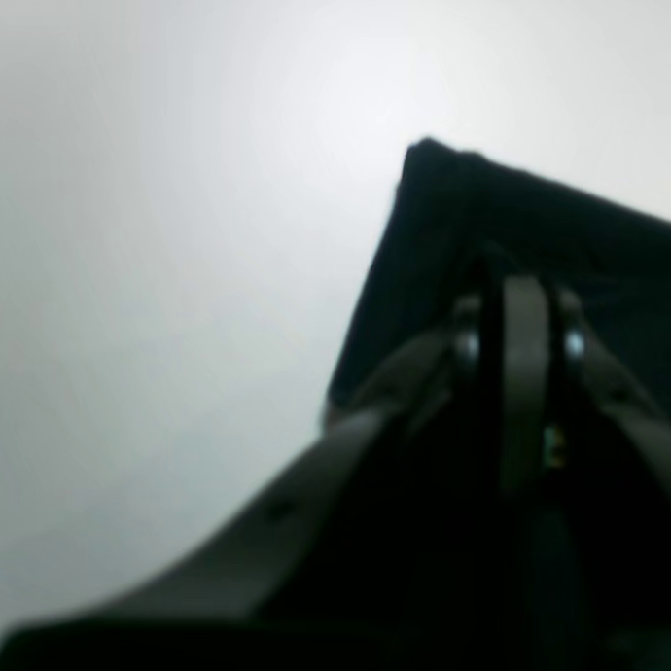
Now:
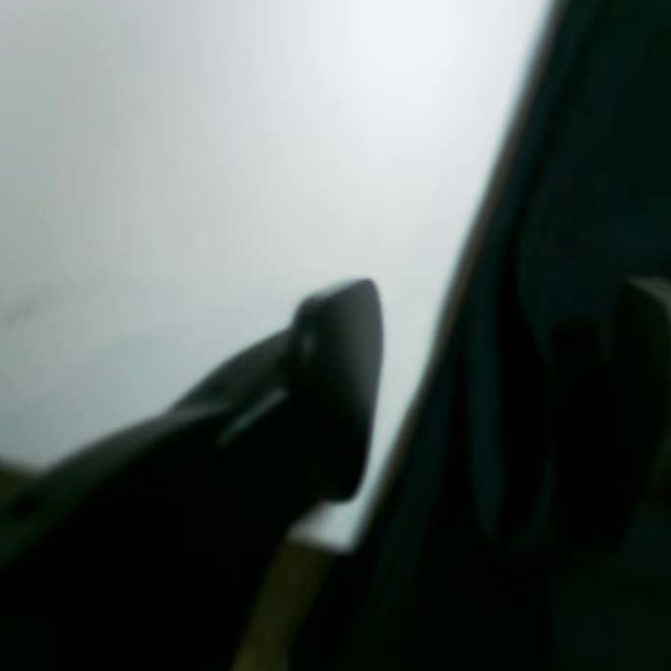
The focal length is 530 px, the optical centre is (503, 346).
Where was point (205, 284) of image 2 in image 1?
out of view
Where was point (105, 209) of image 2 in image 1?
out of view
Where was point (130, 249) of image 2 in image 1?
out of view
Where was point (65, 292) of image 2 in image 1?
out of view
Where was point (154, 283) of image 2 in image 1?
out of view
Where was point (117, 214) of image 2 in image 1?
out of view
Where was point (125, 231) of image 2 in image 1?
out of view
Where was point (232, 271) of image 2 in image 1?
out of view
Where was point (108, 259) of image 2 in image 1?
out of view
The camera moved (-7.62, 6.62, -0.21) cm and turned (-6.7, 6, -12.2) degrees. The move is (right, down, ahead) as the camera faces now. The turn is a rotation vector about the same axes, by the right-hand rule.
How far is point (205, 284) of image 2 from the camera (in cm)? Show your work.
Same point in image 1: out of view, so can't triangulate
Estimated depth ≈ 10.9 cm
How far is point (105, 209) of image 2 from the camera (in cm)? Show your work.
Same point in image 1: out of view, so can't triangulate
Estimated depth ≈ 10.1 cm
